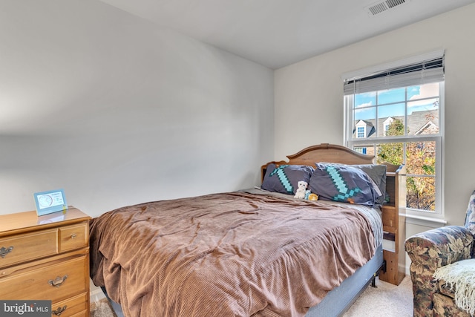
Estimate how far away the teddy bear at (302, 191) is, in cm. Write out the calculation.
Endpoints: (301, 180), (301, 199)
Actual size ≈ 18.8 cm
Size in the image = 199 - 180 = 19 px
Focal length ≈ 230 px
Depth = focal length * actual size / size in the image = 230 * 18.8 / 19 = 227.6 cm
